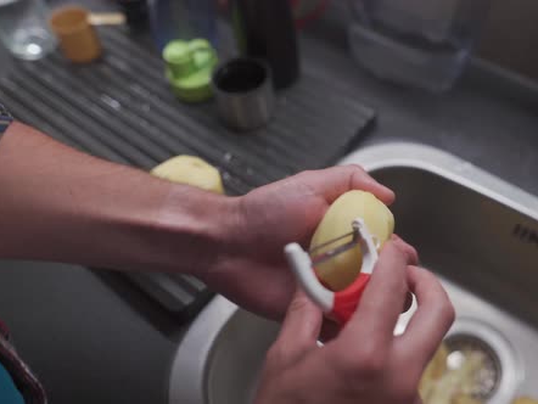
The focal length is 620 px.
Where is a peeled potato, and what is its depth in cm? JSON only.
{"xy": [341, 226], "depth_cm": 47.8}
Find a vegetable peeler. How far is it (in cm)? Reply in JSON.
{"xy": [317, 289], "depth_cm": 39.6}
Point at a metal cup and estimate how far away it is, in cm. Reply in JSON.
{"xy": [244, 93], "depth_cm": 64.7}
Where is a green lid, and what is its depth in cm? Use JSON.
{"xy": [190, 68], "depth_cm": 69.5}
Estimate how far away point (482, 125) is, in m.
0.71
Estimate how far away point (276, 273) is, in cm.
54.1
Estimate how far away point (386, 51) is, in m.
0.74
